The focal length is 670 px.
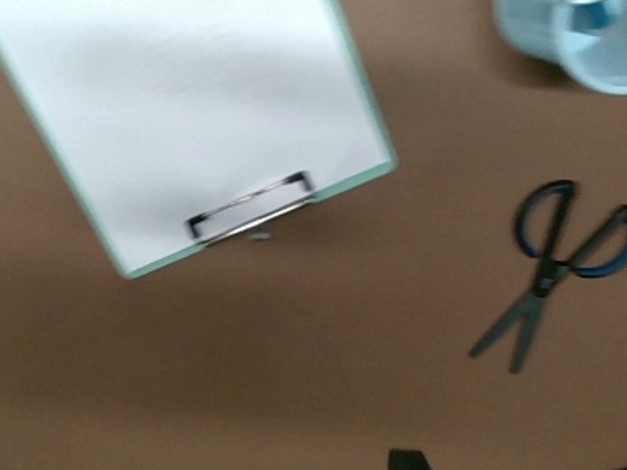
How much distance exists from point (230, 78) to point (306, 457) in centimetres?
33.1

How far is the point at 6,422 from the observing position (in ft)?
1.790

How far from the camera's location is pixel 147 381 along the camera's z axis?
54.3 cm

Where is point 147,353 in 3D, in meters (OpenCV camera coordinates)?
(-0.135, 0.096, 0.534)

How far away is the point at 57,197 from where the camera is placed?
1.565 ft

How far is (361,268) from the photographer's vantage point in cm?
52.4

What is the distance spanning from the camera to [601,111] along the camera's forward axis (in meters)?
0.495

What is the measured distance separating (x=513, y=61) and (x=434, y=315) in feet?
0.659

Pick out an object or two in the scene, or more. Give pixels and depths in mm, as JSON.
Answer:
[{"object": "scissors", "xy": [553, 265], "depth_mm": 535}]

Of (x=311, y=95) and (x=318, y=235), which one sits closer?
(x=311, y=95)

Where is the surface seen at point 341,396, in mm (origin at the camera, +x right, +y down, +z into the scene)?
(22, 134, 565)

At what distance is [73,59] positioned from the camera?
1.444 ft

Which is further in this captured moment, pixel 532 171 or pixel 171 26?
pixel 532 171

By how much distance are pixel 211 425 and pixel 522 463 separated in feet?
0.899

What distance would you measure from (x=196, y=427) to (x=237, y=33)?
1.071 feet

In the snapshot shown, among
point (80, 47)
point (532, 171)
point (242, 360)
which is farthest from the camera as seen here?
point (242, 360)

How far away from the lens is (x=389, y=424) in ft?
1.903

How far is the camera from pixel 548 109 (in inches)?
19.32
